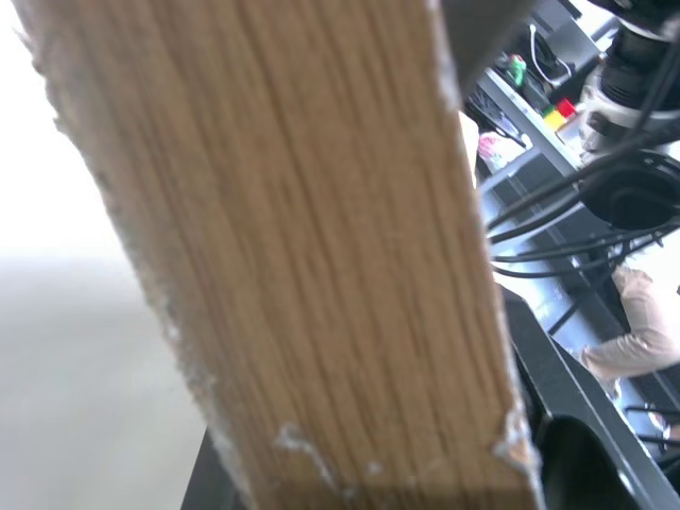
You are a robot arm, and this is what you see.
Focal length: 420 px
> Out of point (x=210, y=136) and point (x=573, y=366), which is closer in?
point (x=210, y=136)
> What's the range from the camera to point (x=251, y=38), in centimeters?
4.1
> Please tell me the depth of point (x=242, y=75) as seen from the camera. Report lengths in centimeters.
4.2
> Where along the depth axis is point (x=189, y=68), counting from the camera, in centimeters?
4.2
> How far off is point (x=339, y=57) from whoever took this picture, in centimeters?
4.2
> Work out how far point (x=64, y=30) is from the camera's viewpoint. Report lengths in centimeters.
4.2
